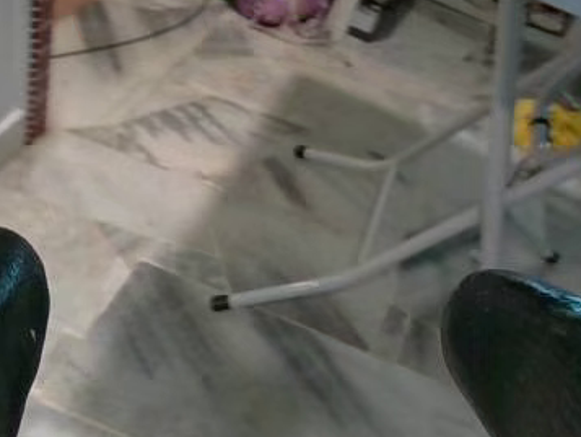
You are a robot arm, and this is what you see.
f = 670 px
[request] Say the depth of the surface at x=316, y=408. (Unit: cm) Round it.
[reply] Maybe 102 centimetres.
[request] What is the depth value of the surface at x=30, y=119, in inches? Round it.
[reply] The depth is 47 inches.
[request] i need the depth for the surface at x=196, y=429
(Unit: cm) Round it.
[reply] Close to 93 centimetres.
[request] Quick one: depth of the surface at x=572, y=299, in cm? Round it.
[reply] The depth is 9 centimetres.
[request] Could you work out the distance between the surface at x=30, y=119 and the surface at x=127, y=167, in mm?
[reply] roughly 202 millimetres
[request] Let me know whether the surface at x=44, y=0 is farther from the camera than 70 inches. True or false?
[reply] false
